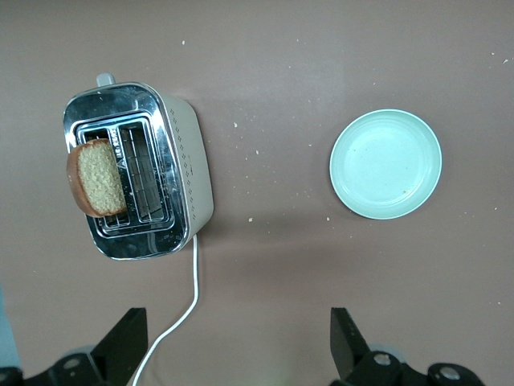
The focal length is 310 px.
Q1. If one sentence says the toaster is not left of centre and another says the toaster is not right of centre, which sentence is wrong, the second or the first?
A1. the first

Q2. A puck slides from the blue plate at [386, 158] horizontally toward the left border of the image. Will it go over the image's central vertical line?
A2. yes

Q3. If the blue plate at [386, 158] were dragged vertically to the bottom of the photo, would the bottom-left quarter contain it?
A3. no

Q4. If you had to point to where the toaster is, would you point right or left of centre?
A4. left

